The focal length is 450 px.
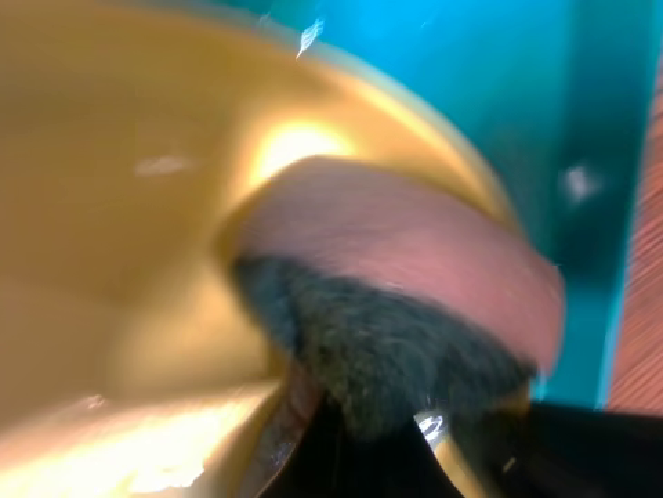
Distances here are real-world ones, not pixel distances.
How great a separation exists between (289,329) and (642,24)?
0.344 feet

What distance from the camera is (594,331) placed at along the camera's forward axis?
0.457 ft

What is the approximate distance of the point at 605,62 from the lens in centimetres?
10.3

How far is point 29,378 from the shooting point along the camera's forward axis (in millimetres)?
83

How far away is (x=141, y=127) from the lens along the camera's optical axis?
77 mm

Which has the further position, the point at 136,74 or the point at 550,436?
the point at 550,436

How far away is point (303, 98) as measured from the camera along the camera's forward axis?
0.281 ft

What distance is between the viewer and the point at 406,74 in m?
0.091

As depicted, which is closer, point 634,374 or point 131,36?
point 131,36

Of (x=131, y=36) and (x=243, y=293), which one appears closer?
(x=131, y=36)

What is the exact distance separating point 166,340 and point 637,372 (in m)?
0.213

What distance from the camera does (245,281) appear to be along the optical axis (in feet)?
0.309

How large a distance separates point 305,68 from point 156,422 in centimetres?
7.8

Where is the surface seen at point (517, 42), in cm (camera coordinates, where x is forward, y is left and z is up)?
(9.9, -4.2, 4.7)

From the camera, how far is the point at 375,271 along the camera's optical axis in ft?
0.324

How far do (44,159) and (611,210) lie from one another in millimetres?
131

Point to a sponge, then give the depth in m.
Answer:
(401,277), 0.101 m

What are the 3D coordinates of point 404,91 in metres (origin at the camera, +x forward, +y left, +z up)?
(0.092, -0.015, 0.033)
